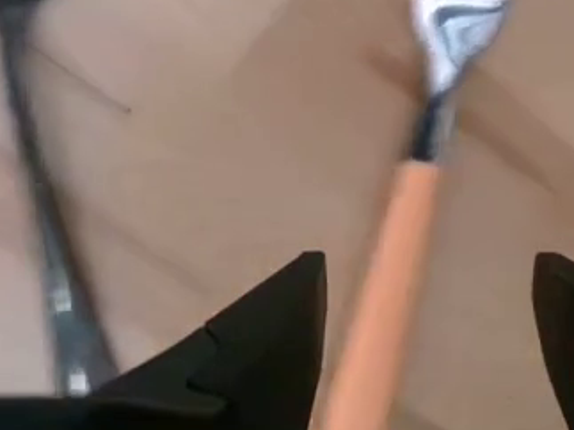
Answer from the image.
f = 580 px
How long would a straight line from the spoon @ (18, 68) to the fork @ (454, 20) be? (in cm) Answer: 10.5 centimetres
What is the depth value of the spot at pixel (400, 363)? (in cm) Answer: 16.9 centimetres
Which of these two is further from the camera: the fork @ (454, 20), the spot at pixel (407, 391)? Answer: the spot at pixel (407, 391)
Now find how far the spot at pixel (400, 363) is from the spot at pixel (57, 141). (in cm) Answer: 11.0 centimetres
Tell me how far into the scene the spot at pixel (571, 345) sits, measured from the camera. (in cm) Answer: 8.4 centimetres
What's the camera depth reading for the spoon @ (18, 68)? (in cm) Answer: 14.7 centimetres
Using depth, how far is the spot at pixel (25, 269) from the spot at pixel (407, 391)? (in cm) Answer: 11.4 centimetres
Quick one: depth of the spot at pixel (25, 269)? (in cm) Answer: 16.8 centimetres
